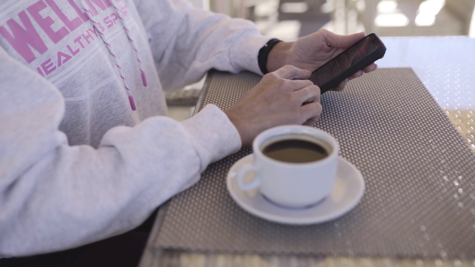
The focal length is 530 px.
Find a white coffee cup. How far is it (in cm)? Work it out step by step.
Location: (292, 174)
Opposite edges: (236, 175), (337, 162)
Size in pixels = sqrt((337 - 236)^2 + (175 - 162)^2) = 102 px
Real size ≈ 10.5 cm
Distance from the camera = focal length * real size / size in pixels = 530 * 10.5 / 102 = 54.6 cm
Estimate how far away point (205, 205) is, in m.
0.588
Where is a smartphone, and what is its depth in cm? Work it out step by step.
Location: (348, 62)
Opposite edges: (314, 83), (381, 42)
Size in pixels = sqrt((381 - 314)^2 + (83 - 42)^2) = 79 px
Real size ≈ 11.5 cm
Distance from the camera = focal length * real size / size in pixels = 530 * 11.5 / 79 = 77.2 cm
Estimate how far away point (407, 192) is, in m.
0.592
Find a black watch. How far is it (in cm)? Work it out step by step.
Location: (266, 54)
Opposite edges: (261, 71), (272, 39)
Size in pixels = sqrt((272 - 261)^2 + (71 - 39)^2) = 34 px
Real size ≈ 5.7 cm
Distance from the camera = focal length * real size / size in pixels = 530 * 5.7 / 34 = 88.9 cm
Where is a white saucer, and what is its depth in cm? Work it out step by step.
Location: (301, 216)
Opposite edges: (234, 200), (362, 195)
Size in pixels = sqrt((362 - 234)^2 + (200 - 195)^2) = 128 px
Real size ≈ 13.6 cm
Distance from the camera = focal length * real size / size in pixels = 530 * 13.6 / 128 = 56.3 cm
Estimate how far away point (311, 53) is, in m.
0.901
